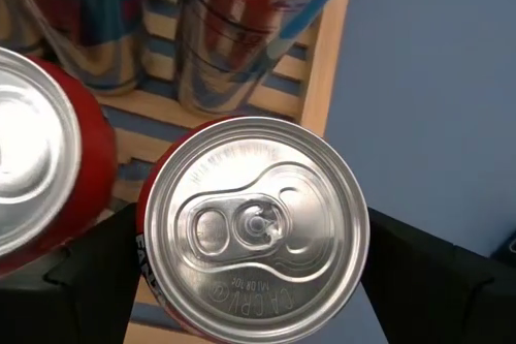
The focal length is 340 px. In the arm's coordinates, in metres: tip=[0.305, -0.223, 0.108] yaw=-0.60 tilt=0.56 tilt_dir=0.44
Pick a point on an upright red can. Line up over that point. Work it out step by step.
Upright red can: at (255, 231)
Where the gripper would land: (247, 219)
Gap right in the picture ≈ -0.007 m (measured in the arm's xy plane; from this camera angle, the point appears right of the landing spot)
Gap up in the picture ≈ -0.001 m
Picture right, in the arm's axes = (cos(yaw), sin(yaw)) = (cos(-0.60), sin(-0.60)) = (0.825, -0.565)
Picture up, in the arm's axes = (-sin(yaw), cos(yaw)) = (0.565, 0.825)
Move = gap right * picture right + gap up * picture up = -0.007 * (0.825, -0.565) + (-0.001) * (0.565, 0.825) = (-0.006, 0.003) m
New position = tip + move = (0.305, -0.223) + (-0.006, 0.003) = (0.299, -0.220) m
Length of the move = sqrt((-0.006)^2 + 0.003^2) = 0.007 m
Lined up already (within 0.02 m)? 0.007 < 0.02, so yes
